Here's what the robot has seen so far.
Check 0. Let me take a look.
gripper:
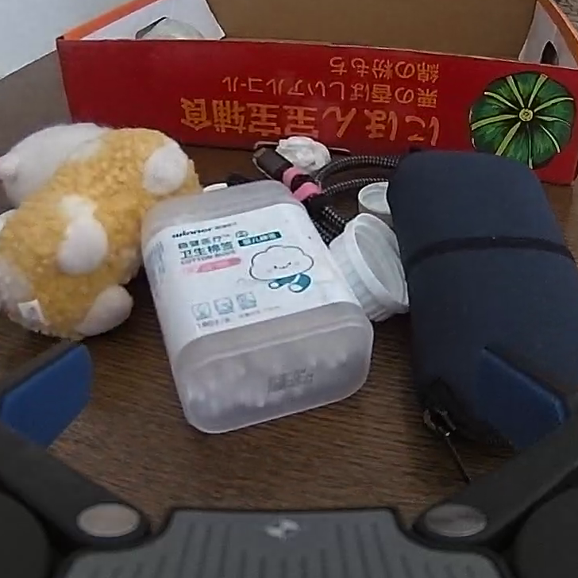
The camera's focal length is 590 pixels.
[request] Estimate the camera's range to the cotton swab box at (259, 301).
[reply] The cotton swab box at (259, 301) is at a depth of 18.3 centimeters.
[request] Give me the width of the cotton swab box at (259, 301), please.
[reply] Measured across, the cotton swab box at (259, 301) comes to 6.2 centimeters.
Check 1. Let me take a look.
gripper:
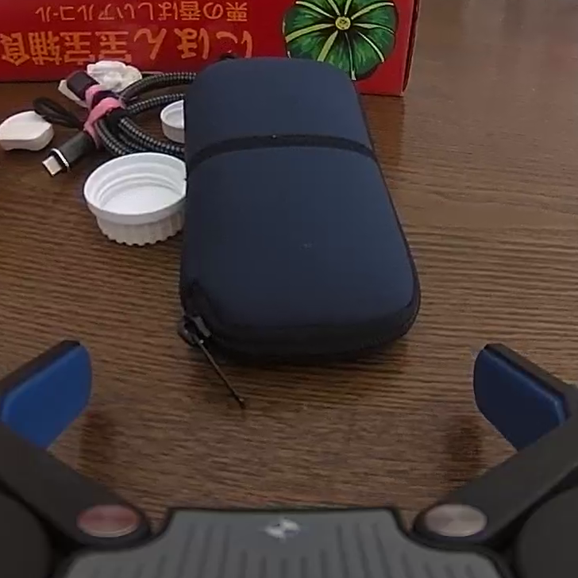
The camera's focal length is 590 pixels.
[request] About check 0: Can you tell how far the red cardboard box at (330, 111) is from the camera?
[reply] The red cardboard box at (330, 111) sits 33.5 centimeters from the camera.
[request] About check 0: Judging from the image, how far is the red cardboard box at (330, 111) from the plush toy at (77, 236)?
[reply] As the crow flies, the red cardboard box at (330, 111) to the plush toy at (77, 236) is 17.4 centimeters.
